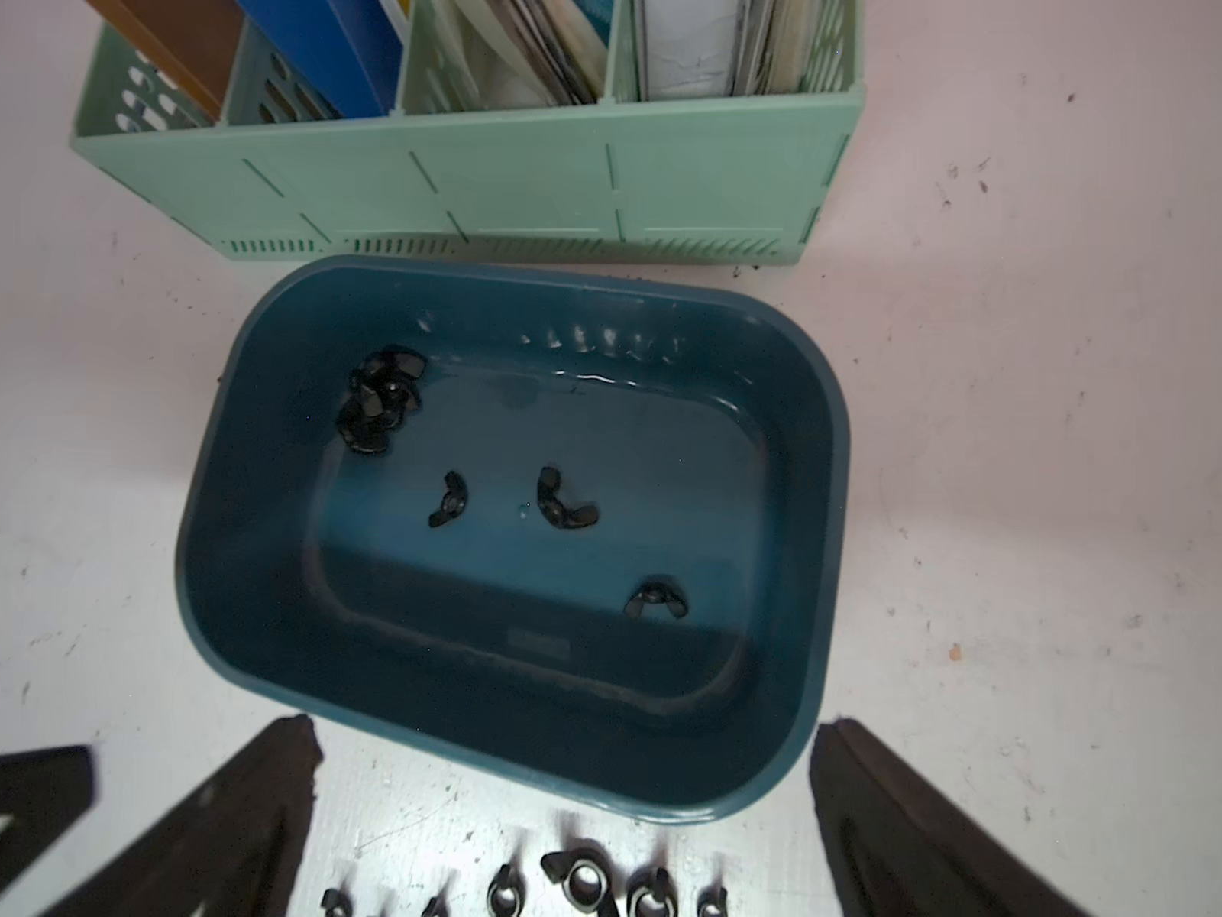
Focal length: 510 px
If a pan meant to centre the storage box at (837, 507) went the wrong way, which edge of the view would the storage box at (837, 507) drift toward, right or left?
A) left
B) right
B) right
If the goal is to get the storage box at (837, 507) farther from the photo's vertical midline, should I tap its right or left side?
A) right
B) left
B) left
